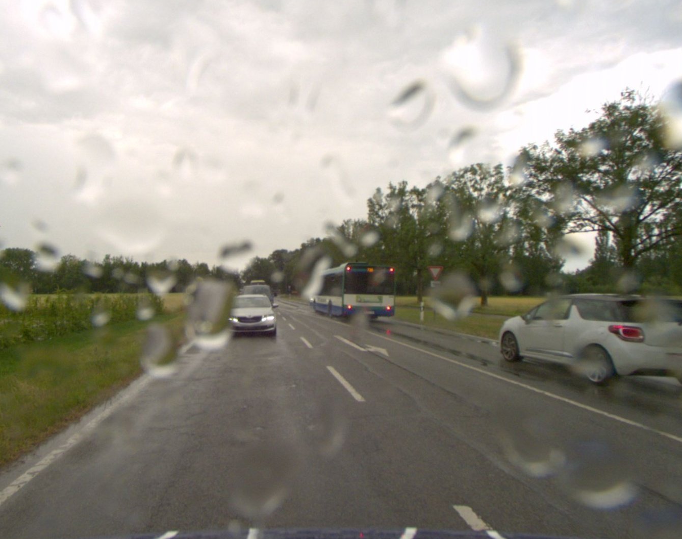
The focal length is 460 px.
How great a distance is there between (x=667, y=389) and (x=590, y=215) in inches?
883

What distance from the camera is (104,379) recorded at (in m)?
7.63

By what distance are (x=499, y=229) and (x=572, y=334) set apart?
95.8 feet

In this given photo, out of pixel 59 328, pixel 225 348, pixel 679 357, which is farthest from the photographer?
pixel 59 328

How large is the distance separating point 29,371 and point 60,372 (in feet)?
6.48

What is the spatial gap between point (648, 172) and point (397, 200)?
30075 millimetres

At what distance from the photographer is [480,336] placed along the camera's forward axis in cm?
1808

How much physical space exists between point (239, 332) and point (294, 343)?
206 cm

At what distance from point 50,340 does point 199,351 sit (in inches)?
291

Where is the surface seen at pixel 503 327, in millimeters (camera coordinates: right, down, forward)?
(6923, 2685, 22511)

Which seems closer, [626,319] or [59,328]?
[626,319]

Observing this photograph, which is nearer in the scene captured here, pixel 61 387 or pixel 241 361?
pixel 61 387

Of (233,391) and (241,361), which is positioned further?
(241,361)

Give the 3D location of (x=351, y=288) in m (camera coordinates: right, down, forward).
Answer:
(0.23, 0.90, 21.57)

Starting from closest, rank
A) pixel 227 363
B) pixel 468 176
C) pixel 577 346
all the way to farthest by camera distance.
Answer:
1. pixel 577 346
2. pixel 227 363
3. pixel 468 176

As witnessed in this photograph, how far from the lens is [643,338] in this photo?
7.27 m

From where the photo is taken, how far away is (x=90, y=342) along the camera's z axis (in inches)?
635

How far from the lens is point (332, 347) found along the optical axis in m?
13.0

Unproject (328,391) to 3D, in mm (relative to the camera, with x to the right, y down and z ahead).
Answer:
(-271, 1967, 7452)

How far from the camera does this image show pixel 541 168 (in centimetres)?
2435

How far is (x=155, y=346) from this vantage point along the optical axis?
12355 mm

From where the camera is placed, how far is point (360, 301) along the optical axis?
70.8ft

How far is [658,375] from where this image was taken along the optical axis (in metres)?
6.82
